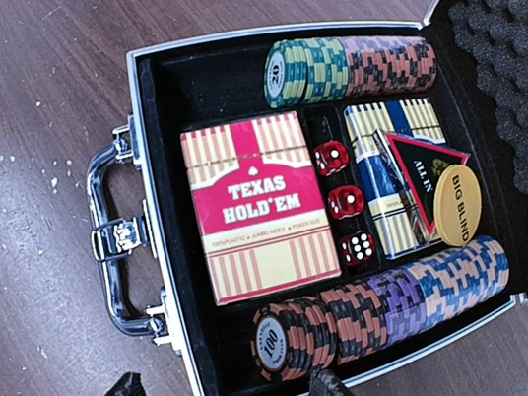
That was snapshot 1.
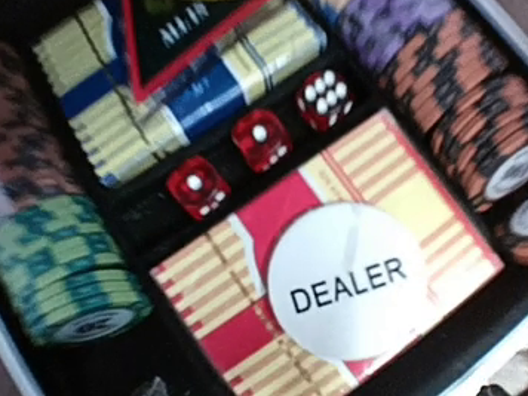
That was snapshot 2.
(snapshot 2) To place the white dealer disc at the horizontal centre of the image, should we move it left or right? left
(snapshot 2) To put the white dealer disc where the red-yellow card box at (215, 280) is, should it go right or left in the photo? left
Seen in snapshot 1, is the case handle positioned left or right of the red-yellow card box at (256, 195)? left
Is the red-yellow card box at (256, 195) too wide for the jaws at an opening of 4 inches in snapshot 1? no
